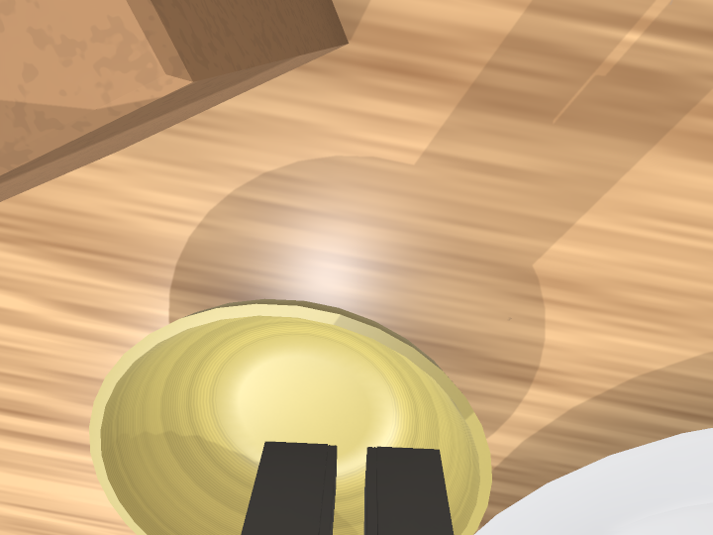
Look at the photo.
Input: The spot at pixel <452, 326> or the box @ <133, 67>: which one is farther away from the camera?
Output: the spot at pixel <452, 326>
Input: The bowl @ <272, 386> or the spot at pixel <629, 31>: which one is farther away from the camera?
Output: the bowl @ <272, 386>
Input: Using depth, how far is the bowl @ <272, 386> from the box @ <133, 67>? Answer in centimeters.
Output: 13.7 centimeters
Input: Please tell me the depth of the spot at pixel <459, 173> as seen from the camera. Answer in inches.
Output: 5.0 inches
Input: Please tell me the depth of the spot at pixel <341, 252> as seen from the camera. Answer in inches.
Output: 5.4 inches
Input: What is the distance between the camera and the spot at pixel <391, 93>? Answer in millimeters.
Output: 119 millimeters
